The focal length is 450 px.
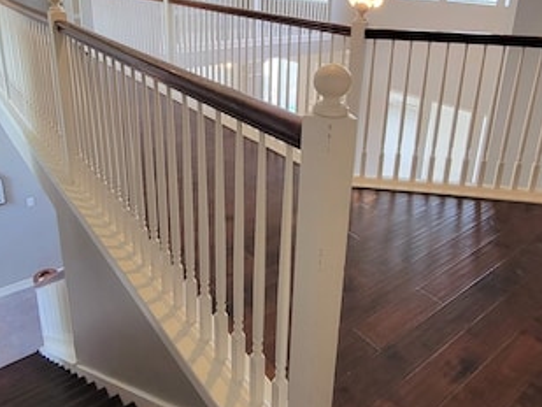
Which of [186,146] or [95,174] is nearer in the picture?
[186,146]

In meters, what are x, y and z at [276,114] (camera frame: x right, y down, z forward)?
(0.01, -0.19, 0.93)

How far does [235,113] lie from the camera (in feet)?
3.38

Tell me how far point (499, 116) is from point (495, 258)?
1394mm

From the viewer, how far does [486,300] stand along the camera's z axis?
6.21 ft

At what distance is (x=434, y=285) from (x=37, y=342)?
5.13m

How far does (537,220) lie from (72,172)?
8.27 ft

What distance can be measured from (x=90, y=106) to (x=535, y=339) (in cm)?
204

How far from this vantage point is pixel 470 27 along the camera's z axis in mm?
6783

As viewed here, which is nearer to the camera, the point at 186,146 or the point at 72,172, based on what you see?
the point at 186,146

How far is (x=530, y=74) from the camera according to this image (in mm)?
3058

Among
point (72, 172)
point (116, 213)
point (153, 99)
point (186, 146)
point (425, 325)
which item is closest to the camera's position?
point (186, 146)

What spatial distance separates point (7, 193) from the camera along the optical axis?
6018mm

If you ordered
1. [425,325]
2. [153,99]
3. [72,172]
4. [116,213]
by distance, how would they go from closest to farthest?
[153,99]
[425,325]
[116,213]
[72,172]

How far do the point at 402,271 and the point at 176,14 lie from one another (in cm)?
307

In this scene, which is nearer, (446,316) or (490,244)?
(446,316)

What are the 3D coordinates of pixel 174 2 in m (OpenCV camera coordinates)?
(-0.86, -1.80, 3.78)

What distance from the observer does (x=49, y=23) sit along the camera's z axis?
6.88 feet

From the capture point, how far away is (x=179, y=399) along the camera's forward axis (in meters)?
2.13

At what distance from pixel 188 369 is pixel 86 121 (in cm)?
127

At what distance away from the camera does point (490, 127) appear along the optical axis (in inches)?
102

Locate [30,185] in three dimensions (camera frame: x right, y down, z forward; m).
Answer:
(-3.20, -0.31, 6.13)

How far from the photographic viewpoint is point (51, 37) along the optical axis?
2132 mm
